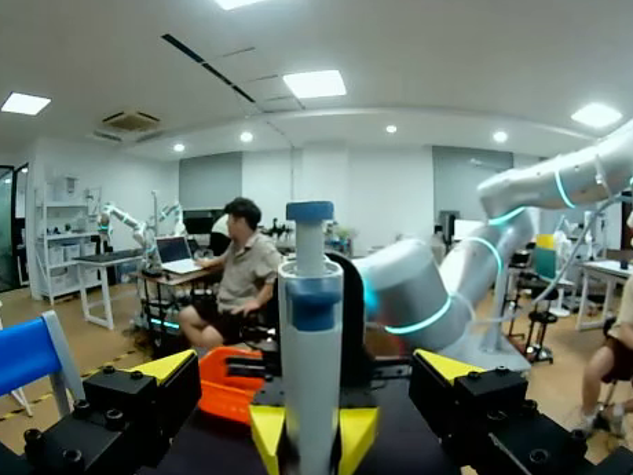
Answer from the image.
[request] Depth estimate for the pipette at pixel (310, 360), please. Reply in plain English.
[reply] Around 0.10 m.
[request] Find the depth of pixel (169, 354). Reply in plain English.
[reply] 2.07 m from the camera.
[request] Find which of pixel (81, 102) and pixel (106, 117) lies farther from the camera. Reply in plain English.
[reply] It would be pixel (106, 117).
[request] between pixel (216, 116) and pixel (513, 48) which is further from camera
Reply in plain English.
[reply] Pixel (216, 116) is the more distant one.
[request] the depth at pixel (482, 153)? Reply in plain English.
[reply] It's roughly 4.73 m from the lens.
[request] What's the distance to pixel (156, 182) from the camera position? Reply in plain English.
[reply] It's about 5.41 m away.
